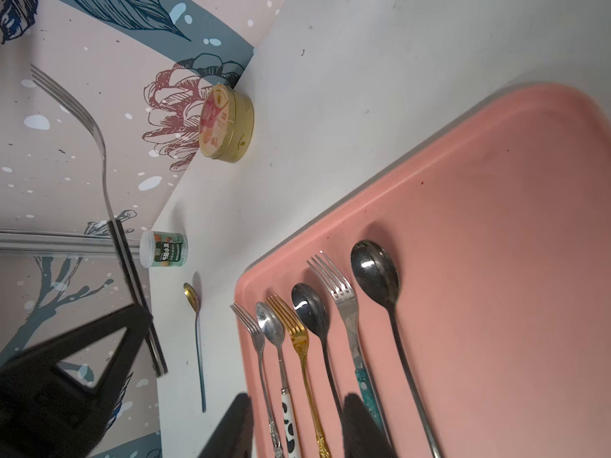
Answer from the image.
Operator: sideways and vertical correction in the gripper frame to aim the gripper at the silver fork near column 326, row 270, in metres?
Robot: right by 0.031, down by 0.060
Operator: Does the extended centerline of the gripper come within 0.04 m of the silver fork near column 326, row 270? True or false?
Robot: False
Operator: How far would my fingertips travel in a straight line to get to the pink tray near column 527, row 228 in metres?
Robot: 0.172
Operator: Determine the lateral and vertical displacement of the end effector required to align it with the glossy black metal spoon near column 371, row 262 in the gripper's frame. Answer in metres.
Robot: right by 0.060, down by 0.023
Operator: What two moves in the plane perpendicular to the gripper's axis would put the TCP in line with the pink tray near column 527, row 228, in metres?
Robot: right by 0.141, up by 0.021
